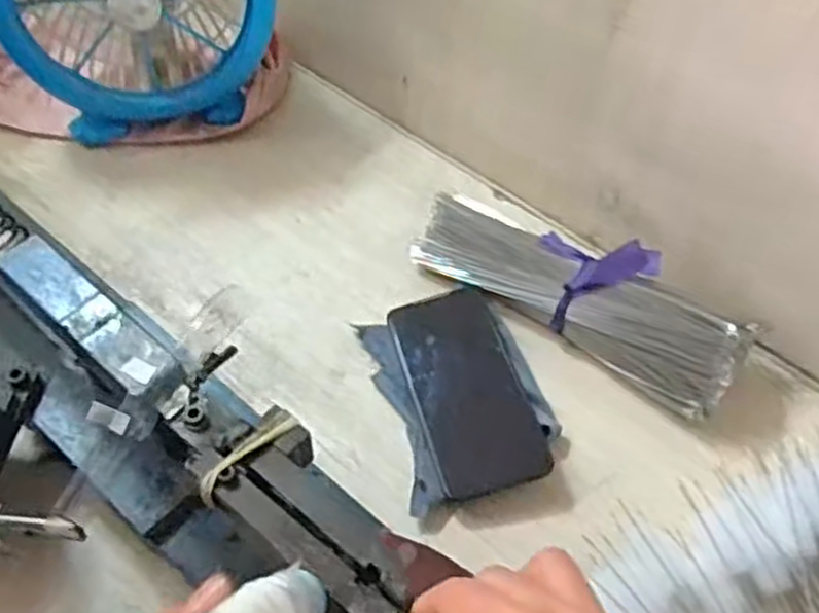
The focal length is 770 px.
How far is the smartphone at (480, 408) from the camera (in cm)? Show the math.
Edge pixels: (436, 296), (504, 489)
Real size across the view ≈ 14.7 cm
Size in the image = √((504 - 436)² + (489 - 296)²) = 205 px
Distance from the camera = focal length · real size / size in the image = 770 · 14.7 / 205 = 55.2 cm
